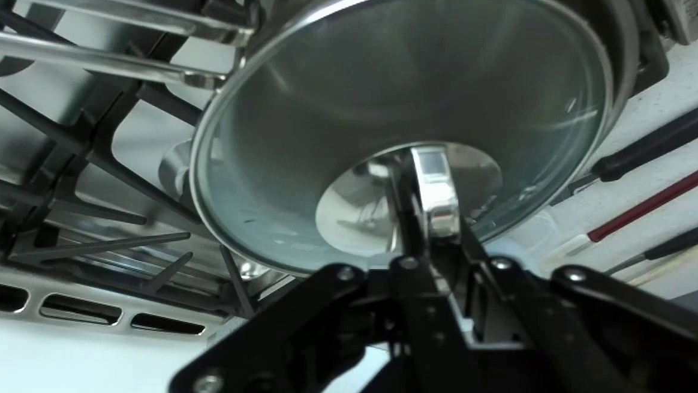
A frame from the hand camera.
**Question:** What's nearer the camera in this picture, the surface at 520,183 or the lid at 295,107? Use a full sentence.
**Answer:** Between the surface at 520,183 and the lid at 295,107, the lens is nearest to the lid at 295,107.

**Question:** If I drew a straight line from the surface at 55,131 to the lid at 295,107, how long would it be, in cm? A rough figure will do. Use a full sentence.
**Answer:** A straight line from the surface at 55,131 to the lid at 295,107 would be 22 centimeters long.

**Question:** Need the camera-distance difference: the surface at 187,287 minus the surface at 257,192. I need it in cm. A rough figure will do. Use a full sentence.
**Answer:** From the viewpoint, the surface at 187,287 is farther than the surface at 257,192 by approximately 34 centimeters.

**Question:** Straight-line distance, the surface at 257,192 to the surface at 187,287, in cm? A rough figure will do. Use a full sentence.
**Answer:** The real-world distance between the surface at 257,192 and the surface at 187,287 is approximately 39 centimeters.

**Question:** Check which of the surface at 147,259 and the surface at 406,197 is farther from the camera. Use a full sentence.
**Answer:** Of the surface at 147,259 and the surface at 406,197, the one farther from the camera is the surface at 147,259.

**Question:** Report the depth value at the surface at 55,131. I need it in cm. A rough figure will do. Use a full sentence.
**Answer:** The distance between the lens and the surface at 55,131 is 29 centimeters.

**Question:** how far away is the surface at 419,336 from the camera in this shot
I need it in cm. A rough figure will do. Tell me briefly.
**Answer:** The camera depth at the surface at 419,336 is 9 centimeters.

**Question:** Let me check the distance from the surface at 147,259 to the surface at 419,336. I need it in cm. A rough figure will do. Use a full sentence.
**Answer:** The distance separating the surface at 147,259 and the surface at 419,336 is roughly 47 centimeters.

